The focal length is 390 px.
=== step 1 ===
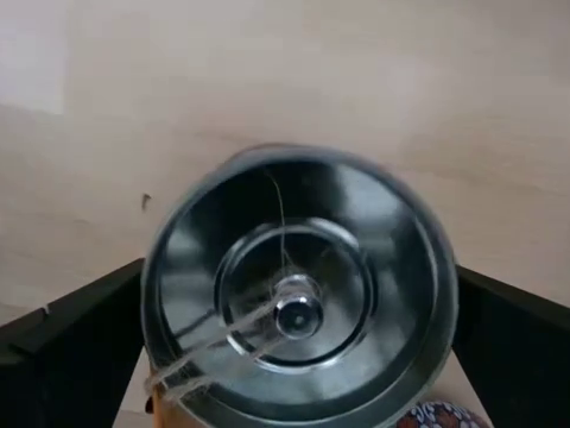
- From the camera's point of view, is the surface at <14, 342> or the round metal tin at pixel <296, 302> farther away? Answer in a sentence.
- Of the round metal tin at pixel <296, 302> and the surface at <14, 342>, the camera is farther from the round metal tin at pixel <296, 302>.
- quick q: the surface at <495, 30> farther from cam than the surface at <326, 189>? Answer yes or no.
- Yes.
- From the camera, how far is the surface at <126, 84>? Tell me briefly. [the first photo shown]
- The surface at <126, 84> sits 16.2 centimetres from the camera.
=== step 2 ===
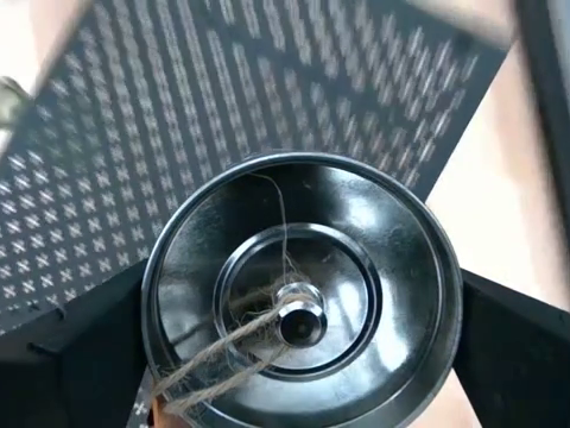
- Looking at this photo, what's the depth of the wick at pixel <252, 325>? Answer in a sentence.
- The distance from the camera to the wick at pixel <252, 325> is 8.8 centimetres.
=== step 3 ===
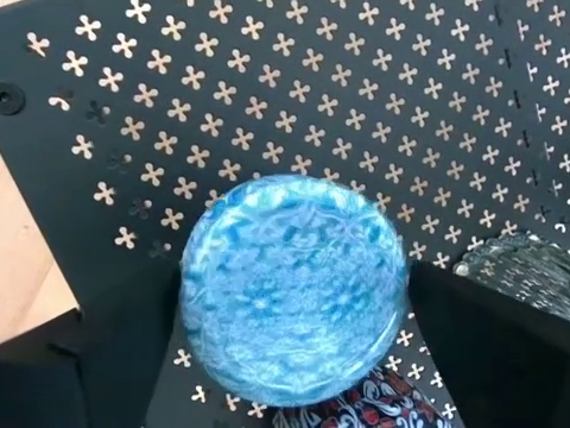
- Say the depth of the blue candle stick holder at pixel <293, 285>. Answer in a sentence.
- The estimated depth of the blue candle stick holder at pixel <293, 285> from the camera is 9.9 centimetres.
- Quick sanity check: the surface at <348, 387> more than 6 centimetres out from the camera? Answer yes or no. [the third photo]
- Yes.
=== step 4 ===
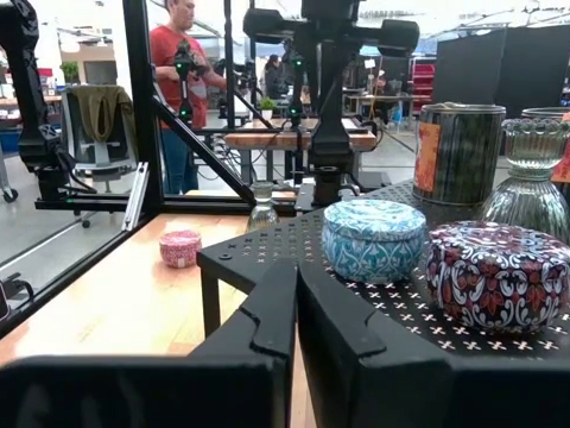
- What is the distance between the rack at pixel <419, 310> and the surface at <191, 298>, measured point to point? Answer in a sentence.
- The direct distance between the rack at pixel <419, 310> and the surface at <191, 298> works out to 33.7 centimetres.
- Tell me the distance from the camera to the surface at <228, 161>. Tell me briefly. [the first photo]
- The depth at the surface at <228, 161> is 17.0 centimetres.
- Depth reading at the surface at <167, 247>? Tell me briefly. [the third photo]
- The surface at <167, 247> sits 12.9 centimetres from the camera.
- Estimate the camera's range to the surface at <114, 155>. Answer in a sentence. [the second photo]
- The distance between the lens and the surface at <114, 155> is 20.7 centimetres.
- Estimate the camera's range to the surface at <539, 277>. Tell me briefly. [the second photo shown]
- The depth of the surface at <539, 277> is 33.6 centimetres.
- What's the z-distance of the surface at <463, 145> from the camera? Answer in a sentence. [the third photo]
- The surface at <463, 145> lies at roughly 15.2 centimetres from the camera.
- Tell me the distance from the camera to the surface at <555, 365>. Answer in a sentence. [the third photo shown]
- Relative to the camera, the surface at <555, 365> sits at a depth of 6.4 centimetres.
